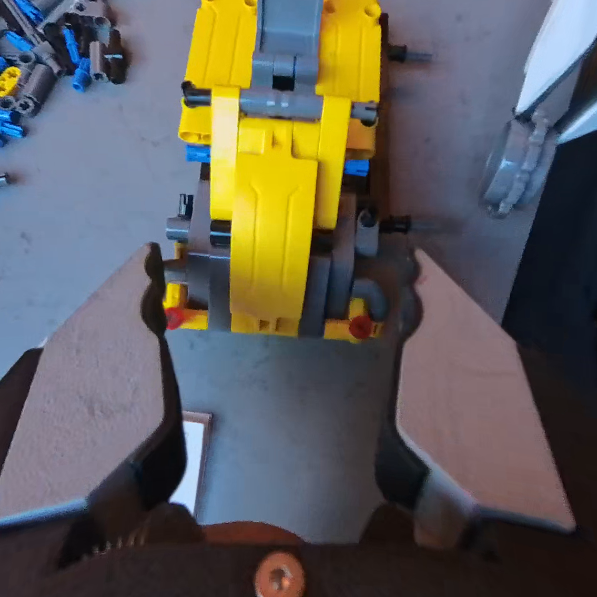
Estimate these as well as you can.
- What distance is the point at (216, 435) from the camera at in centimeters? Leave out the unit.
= 15.9
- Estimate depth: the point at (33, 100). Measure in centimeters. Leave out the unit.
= 17.7
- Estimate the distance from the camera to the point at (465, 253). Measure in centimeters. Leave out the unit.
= 18.2
